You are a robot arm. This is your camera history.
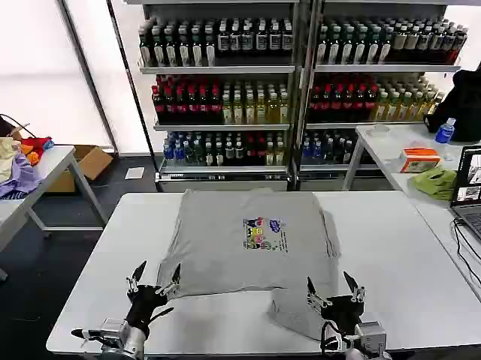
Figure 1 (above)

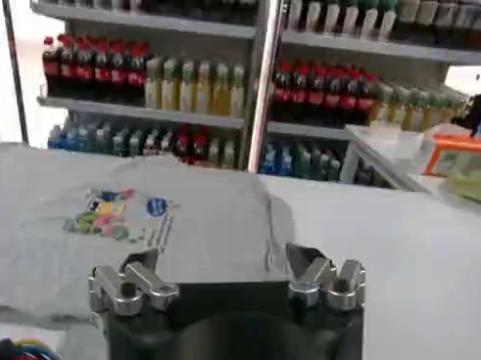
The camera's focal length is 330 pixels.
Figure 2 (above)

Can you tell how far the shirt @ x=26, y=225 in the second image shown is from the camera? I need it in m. 0.42 meters.
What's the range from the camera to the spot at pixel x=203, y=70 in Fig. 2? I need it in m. 1.33 meters.
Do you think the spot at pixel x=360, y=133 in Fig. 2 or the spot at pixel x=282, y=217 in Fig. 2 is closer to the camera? The spot at pixel x=282, y=217 in Fig. 2.
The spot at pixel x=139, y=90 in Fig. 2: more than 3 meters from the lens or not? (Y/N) N.
